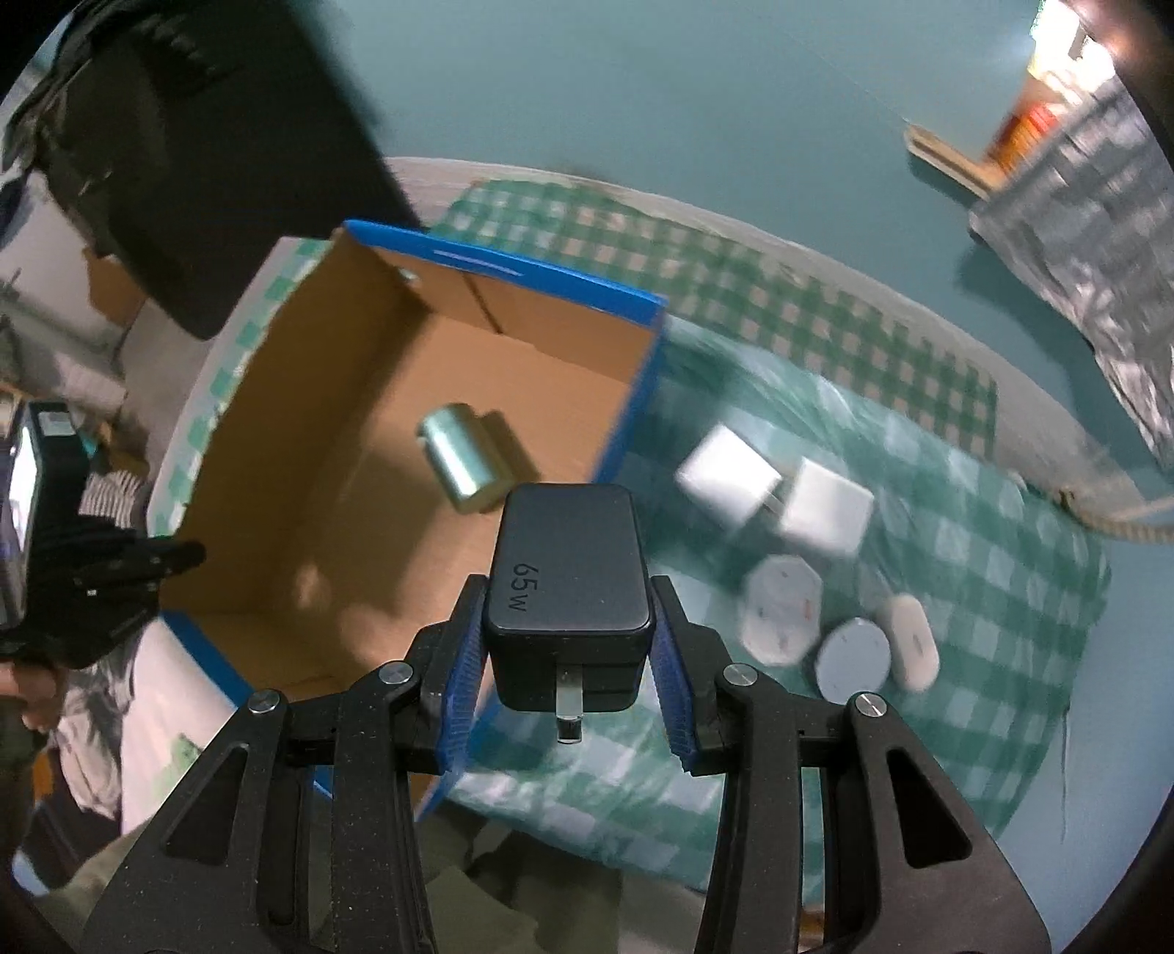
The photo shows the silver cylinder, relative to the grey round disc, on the left.
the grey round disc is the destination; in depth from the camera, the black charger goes farther
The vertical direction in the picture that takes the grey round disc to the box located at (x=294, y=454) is up.
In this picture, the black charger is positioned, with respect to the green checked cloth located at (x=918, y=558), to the left.
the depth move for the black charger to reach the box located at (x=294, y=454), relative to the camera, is farther
